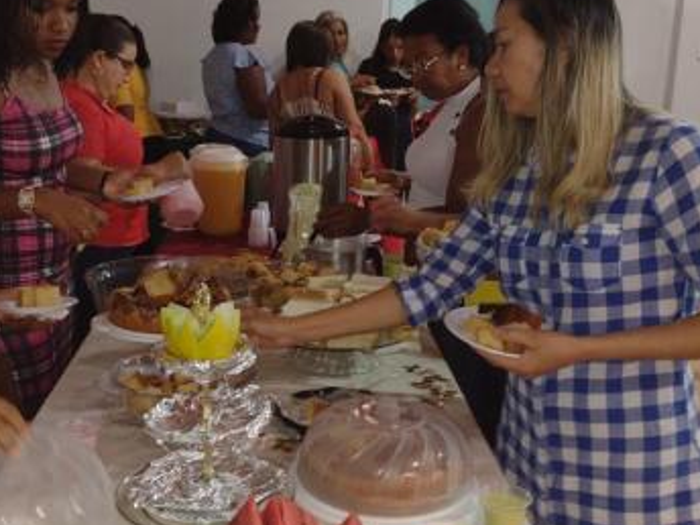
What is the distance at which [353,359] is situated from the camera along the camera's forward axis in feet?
5.60

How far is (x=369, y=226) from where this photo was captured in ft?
8.08

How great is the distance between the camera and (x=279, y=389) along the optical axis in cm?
162

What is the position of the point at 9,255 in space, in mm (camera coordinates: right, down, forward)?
(-816, -17, 2025)

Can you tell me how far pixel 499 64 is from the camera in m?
1.40

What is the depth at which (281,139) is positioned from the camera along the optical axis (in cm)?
267

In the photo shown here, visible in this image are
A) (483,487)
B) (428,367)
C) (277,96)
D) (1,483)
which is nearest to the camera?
(1,483)

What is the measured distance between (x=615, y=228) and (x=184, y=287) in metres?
0.86

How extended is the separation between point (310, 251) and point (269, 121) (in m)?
1.84

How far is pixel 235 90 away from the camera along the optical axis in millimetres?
4298

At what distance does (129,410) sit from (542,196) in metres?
0.77

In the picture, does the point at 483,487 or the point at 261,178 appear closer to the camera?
the point at 483,487

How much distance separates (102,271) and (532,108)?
107cm

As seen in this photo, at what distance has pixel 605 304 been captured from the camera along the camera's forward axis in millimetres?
1326

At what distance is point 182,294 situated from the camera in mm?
1705

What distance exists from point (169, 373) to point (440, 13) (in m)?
1.46

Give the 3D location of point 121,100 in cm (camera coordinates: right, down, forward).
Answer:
(-114, -81, 426)

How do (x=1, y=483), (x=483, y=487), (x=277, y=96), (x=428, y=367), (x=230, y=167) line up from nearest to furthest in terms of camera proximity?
(x=1, y=483) → (x=483, y=487) → (x=428, y=367) → (x=230, y=167) → (x=277, y=96)

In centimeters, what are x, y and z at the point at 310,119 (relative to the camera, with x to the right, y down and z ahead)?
(-13, -45, 274)

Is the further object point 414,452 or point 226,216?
point 226,216

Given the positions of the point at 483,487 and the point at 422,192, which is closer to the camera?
the point at 483,487

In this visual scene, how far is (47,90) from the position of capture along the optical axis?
2041mm

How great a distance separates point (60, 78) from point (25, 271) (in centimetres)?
61
